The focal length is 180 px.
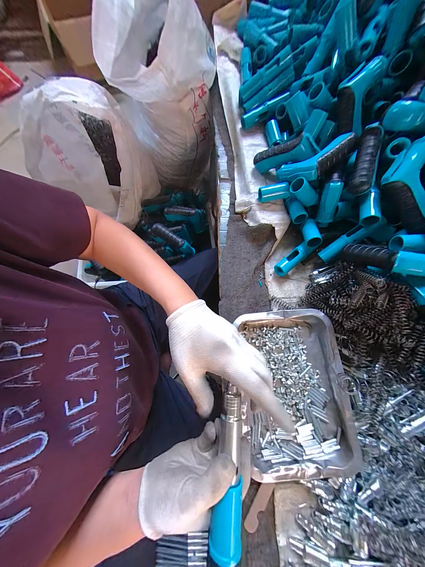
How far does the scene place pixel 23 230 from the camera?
189 millimetres

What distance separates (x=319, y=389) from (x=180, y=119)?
0.756 meters

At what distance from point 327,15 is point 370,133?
0.340 metres

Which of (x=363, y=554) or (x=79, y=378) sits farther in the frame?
(x=363, y=554)

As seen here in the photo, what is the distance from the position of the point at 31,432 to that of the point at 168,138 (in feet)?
2.565

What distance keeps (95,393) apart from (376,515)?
438 mm

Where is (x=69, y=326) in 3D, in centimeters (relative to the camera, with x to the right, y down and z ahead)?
(-16.4, 4.9, 20.6)

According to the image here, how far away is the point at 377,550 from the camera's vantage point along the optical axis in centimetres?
25.3

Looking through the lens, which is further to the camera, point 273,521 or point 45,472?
point 273,521

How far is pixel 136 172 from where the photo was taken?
61.2 centimetres

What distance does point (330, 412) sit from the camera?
31.6 centimetres

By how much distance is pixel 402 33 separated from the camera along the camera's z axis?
1.044 feet

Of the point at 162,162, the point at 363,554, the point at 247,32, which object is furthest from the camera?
the point at 162,162

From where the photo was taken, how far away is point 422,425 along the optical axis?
0.272 meters

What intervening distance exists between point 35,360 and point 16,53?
2511mm

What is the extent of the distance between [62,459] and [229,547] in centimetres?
18.2

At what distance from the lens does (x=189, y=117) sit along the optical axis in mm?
533

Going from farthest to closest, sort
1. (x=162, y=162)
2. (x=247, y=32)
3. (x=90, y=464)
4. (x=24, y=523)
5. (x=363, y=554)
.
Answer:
(x=162, y=162)
(x=247, y=32)
(x=363, y=554)
(x=90, y=464)
(x=24, y=523)

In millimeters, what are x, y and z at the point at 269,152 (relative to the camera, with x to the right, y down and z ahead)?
(119, -275, 378)

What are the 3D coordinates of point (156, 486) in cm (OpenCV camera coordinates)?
(-6.2, 22.5, 20.0)

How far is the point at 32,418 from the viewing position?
0.529ft

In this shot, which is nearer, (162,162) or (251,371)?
(251,371)

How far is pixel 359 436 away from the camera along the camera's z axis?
29.5 centimetres
